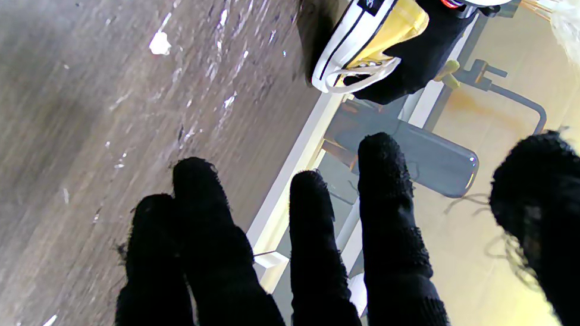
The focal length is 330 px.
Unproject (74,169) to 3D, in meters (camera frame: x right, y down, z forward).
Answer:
(-0.096, 0.003, 0.147)

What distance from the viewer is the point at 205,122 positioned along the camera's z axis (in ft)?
0.816

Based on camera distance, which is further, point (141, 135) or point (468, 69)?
point (468, 69)

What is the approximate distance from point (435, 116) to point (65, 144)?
0.548m

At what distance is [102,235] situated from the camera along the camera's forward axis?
0.192 m

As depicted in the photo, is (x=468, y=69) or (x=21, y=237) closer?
(x=21, y=237)

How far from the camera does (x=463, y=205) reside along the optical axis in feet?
1.783

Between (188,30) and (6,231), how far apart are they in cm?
12.3

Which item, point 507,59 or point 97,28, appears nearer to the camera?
point 97,28

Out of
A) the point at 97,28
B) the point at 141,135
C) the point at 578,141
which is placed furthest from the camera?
the point at 578,141

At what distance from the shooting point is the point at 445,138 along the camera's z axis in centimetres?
55.2

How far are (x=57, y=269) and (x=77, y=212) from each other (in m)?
0.034

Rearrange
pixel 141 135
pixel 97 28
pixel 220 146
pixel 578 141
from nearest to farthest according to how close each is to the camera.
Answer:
pixel 97 28
pixel 141 135
pixel 220 146
pixel 578 141

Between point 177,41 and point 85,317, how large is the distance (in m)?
0.188

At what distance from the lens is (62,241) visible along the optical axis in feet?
0.531

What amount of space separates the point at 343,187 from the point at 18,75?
1.685ft

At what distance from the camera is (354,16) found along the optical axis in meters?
0.313

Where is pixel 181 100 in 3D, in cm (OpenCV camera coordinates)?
(-6.7, -3.9, 20.4)

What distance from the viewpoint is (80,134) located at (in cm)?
14.1

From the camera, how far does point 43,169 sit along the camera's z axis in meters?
0.131

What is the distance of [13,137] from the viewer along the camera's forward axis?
0.371 feet

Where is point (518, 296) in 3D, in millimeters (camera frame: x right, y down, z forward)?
(384, 224, 523)

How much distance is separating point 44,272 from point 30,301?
0.016 meters
